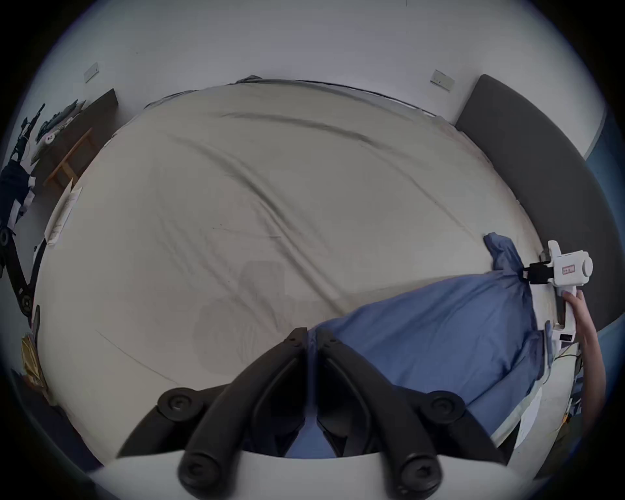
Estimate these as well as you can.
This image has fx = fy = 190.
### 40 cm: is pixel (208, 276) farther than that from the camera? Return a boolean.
false

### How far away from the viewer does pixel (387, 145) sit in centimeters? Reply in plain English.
Around 41.6 cm.

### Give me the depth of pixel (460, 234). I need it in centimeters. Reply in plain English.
That's 30.8 cm.

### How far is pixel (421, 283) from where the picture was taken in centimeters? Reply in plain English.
24.7 cm from the camera.

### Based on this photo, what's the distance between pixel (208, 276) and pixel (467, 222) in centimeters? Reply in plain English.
Somewhere around 52.1 cm.

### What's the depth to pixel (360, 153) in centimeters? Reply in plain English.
Roughly 37.4 cm.

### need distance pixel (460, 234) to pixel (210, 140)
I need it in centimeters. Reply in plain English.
About 59.9 cm apart.

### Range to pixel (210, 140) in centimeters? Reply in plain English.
The camera is 34.7 cm from pixel (210, 140).

